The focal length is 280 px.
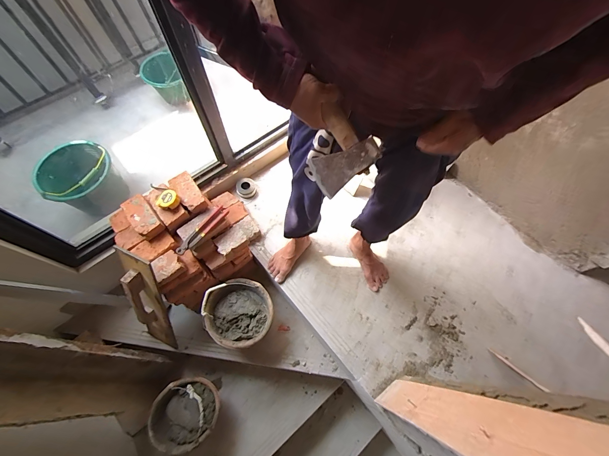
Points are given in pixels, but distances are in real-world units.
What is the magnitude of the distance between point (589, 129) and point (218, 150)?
121.8cm

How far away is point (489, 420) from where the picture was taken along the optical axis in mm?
405

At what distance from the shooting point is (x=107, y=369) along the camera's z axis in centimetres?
91.7

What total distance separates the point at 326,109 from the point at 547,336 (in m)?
1.199

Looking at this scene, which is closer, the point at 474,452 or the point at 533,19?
the point at 533,19

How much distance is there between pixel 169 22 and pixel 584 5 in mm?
857

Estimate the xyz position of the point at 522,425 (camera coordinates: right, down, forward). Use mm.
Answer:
(272, 246, 355)

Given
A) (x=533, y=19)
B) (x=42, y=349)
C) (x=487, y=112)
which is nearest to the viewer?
(x=533, y=19)

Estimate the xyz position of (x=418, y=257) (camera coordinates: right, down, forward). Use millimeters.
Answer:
(469, 122, 1177)

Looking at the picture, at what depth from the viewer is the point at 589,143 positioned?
0.848 meters

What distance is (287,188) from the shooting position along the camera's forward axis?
129.9 centimetres

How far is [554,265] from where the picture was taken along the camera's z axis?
115.2 centimetres

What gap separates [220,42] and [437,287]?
1089 mm

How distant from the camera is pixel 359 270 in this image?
3.796 feet

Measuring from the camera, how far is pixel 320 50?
1.150 ft

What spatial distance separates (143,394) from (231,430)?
386 millimetres

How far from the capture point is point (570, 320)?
42.13 inches

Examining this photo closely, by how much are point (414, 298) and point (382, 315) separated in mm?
147

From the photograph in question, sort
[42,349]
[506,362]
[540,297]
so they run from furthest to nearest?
1. [540,297]
2. [506,362]
3. [42,349]

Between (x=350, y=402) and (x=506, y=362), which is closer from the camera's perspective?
(x=506, y=362)

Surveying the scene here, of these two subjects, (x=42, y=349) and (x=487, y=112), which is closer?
(x=487, y=112)

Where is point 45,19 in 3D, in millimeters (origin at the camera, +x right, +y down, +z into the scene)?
(-1387, -1119, 1529)

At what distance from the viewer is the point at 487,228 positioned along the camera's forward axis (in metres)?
1.229
